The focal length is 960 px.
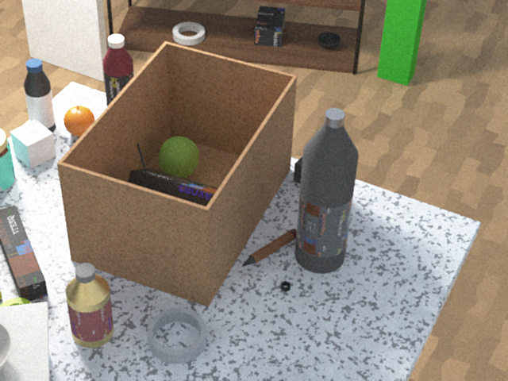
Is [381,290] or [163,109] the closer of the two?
[381,290]

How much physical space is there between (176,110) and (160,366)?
563mm

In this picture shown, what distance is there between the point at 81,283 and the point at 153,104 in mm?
461

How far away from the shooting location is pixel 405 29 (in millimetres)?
3109

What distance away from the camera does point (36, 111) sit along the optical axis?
6.095 feet

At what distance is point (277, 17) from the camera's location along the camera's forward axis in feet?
11.135

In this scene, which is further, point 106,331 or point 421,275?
point 421,275

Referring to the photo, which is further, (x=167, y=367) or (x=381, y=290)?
(x=381, y=290)

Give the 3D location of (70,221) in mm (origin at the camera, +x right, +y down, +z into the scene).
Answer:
(-303, 50, 1579)

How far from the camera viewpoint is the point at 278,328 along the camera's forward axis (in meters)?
1.551

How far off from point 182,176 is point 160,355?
0.407 m

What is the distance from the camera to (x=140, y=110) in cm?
173.1

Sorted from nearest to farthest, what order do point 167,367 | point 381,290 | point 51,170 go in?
point 167,367 < point 381,290 < point 51,170

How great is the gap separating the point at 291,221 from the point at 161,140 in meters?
0.322

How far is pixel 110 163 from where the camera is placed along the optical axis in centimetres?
167.6

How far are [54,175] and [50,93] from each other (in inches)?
6.49

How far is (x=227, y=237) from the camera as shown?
156.9 centimetres

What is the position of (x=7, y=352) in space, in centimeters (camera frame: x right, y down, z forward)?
(-34.7, 22.7, 134.6)

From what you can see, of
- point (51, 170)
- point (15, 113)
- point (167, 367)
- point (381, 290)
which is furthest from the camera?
point (15, 113)

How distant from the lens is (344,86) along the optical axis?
127.28 inches

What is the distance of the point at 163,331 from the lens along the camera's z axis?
1539 millimetres

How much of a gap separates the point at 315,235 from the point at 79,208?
1.273ft

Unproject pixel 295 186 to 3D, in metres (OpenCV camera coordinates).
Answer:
(0.079, -0.008, 1.808)
